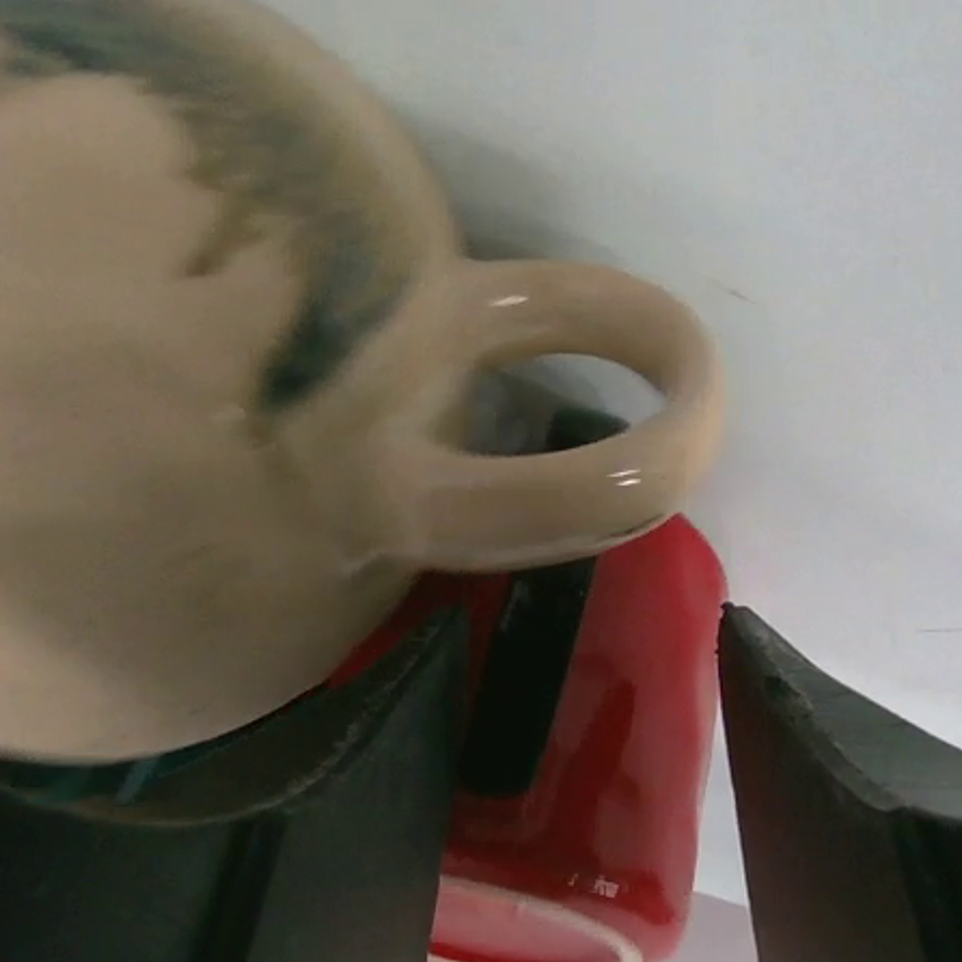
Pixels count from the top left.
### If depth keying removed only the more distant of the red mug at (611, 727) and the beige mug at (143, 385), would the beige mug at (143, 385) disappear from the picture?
no

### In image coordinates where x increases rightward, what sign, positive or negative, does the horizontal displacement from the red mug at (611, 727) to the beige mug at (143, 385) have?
negative

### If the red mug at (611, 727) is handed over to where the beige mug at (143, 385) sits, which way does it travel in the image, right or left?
left

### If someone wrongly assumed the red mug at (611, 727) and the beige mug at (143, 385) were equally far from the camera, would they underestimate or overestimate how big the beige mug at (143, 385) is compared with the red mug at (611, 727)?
overestimate

